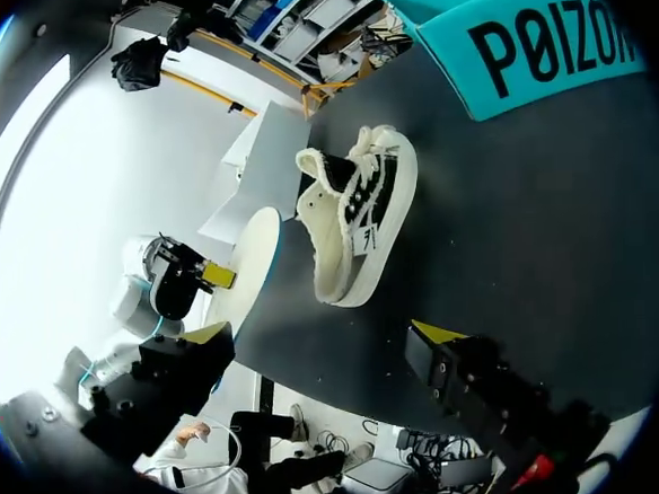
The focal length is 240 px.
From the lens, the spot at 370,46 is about 121.9 cm away.
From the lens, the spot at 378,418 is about 23.3 cm away.
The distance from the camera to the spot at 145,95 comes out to 111.8 cm.
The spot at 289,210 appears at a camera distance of 50.9 cm.
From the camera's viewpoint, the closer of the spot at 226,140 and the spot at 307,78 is the spot at 226,140.
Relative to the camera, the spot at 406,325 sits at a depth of 25.3 cm.
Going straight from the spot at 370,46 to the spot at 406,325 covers 180.3 cm.
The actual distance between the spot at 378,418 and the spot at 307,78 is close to 261.7 cm.
